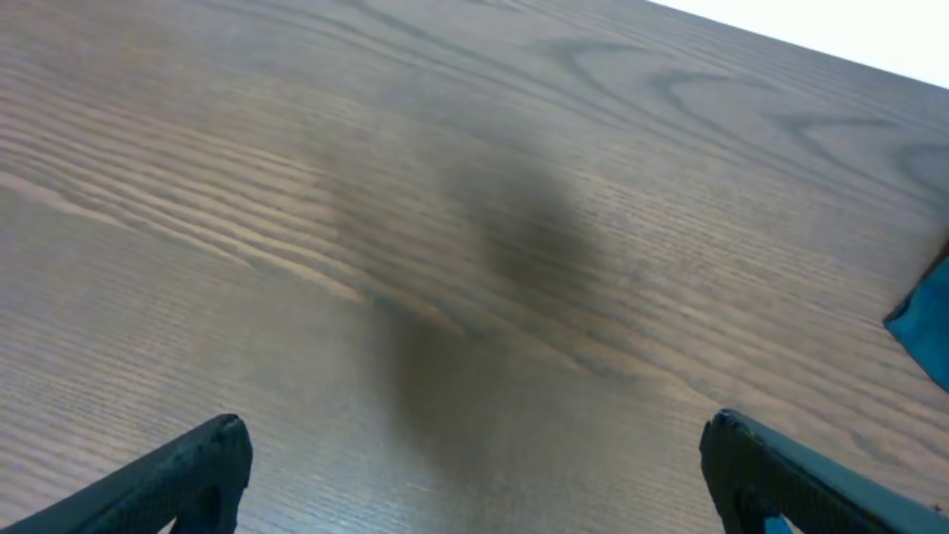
jaw tip to the shorts located at (928,321) distance (cm) = 38.3
